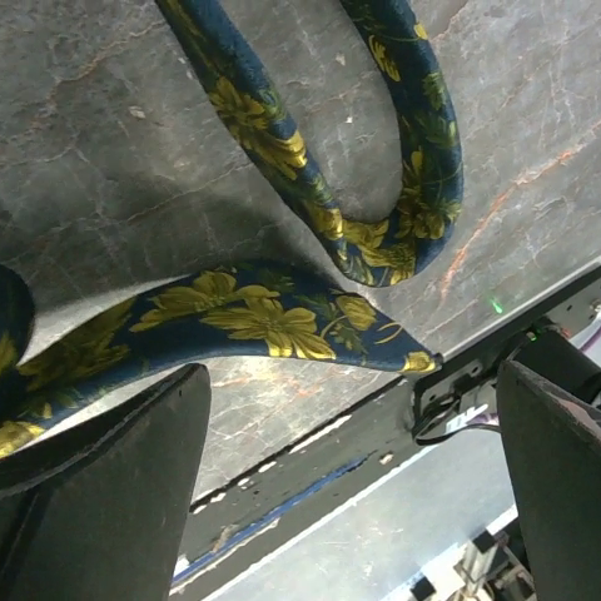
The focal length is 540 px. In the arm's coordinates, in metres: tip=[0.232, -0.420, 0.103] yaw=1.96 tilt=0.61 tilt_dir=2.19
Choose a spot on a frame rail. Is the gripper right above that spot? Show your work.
Frame rail: pixel (520, 337)
Where the gripper would land: (217, 218)
Offset right in the picture ≈ 0.205 m
Offset up in the picture ≈ -0.182 m
Picture right, in the arm's axes = (cos(yaw), sin(yaw)) = (cos(1.96), sin(1.96)) = (-0.379, 0.925)
Picture up, in the arm's axes = (-sin(yaw), cos(yaw)) = (-0.925, -0.379)
Move = offset right × picture right + offset up × picture up = 0.205 × (-0.379, 0.925) + (-0.182) × (-0.925, -0.379) = (0.091, 0.259) m
New position = tip + move = (0.232, -0.420) + (0.091, 0.259) = (0.323, -0.161) m
Length of the move = √(0.091² + 0.259²) = 0.275 m
Lined up (within 0.02 m)? 0.275 ≥ 0.02, so no
